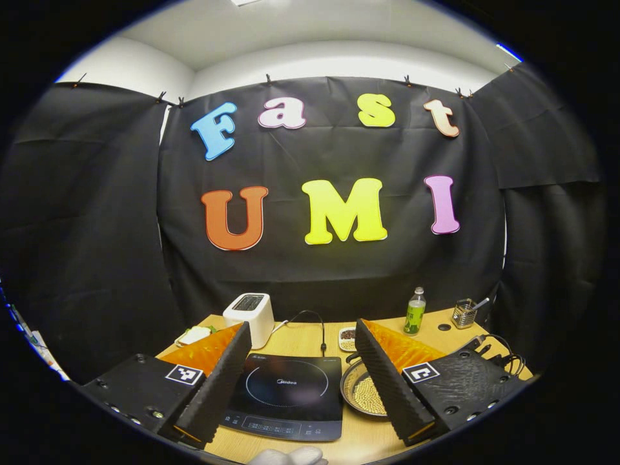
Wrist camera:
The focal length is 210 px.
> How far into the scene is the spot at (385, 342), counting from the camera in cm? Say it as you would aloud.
eleven centimetres
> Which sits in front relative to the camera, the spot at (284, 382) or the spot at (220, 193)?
the spot at (284, 382)
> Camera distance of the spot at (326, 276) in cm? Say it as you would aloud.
eighty centimetres
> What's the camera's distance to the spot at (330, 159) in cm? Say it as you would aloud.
seventy-eight centimetres
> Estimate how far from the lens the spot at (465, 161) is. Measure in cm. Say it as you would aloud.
seventy-three centimetres
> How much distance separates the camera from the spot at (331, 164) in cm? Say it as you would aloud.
seventy-nine centimetres
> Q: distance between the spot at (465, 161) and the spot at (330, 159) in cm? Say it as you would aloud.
sixty-seven centimetres
